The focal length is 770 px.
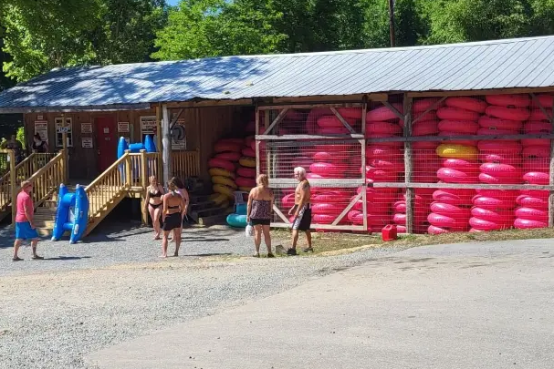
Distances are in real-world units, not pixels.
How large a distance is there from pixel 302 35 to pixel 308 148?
71.7 ft

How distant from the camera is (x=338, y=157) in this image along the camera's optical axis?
1747 centimetres

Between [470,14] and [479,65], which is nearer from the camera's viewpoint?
[479,65]

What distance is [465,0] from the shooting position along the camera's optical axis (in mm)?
35692

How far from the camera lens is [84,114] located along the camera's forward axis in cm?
2354

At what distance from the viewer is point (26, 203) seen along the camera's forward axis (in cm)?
1468

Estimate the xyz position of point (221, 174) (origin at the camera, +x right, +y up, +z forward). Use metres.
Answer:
(-1.54, 0.28, 21.16)

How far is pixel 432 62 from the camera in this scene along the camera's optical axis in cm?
1843

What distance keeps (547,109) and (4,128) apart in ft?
105

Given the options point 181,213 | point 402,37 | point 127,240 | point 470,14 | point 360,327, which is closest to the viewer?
point 360,327

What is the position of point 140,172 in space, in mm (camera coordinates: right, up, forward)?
(-3466, 301, 19301)

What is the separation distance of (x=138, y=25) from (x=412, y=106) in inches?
1021

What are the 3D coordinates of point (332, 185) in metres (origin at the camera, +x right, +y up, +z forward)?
(1.26, -0.02, 17.42)

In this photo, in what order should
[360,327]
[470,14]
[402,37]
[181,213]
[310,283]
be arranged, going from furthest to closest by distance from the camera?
1. [402,37]
2. [470,14]
3. [181,213]
4. [310,283]
5. [360,327]

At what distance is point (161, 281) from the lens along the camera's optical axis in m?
11.8

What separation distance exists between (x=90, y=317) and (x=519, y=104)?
397 inches

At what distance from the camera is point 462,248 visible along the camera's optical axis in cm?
1333

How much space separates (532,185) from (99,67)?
1581 centimetres

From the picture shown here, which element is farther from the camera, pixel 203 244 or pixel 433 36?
pixel 433 36

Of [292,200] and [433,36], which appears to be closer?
[292,200]

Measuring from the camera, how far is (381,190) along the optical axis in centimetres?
1712

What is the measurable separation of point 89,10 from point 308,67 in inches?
307

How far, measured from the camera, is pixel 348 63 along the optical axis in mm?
20148
